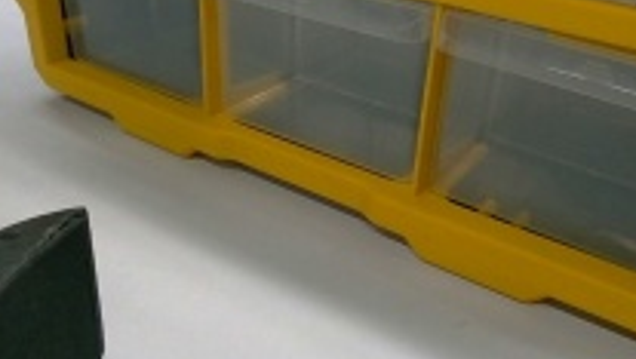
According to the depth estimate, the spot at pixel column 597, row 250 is 249mm from the camera.
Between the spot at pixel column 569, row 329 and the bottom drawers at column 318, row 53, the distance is 155mm.
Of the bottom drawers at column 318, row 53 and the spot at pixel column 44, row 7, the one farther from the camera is the spot at pixel column 44, row 7.
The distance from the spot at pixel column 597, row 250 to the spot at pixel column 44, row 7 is 319mm.
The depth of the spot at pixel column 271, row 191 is 328mm.
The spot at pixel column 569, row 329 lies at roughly 247mm from the camera.
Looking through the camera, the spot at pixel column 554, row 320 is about 251mm away.
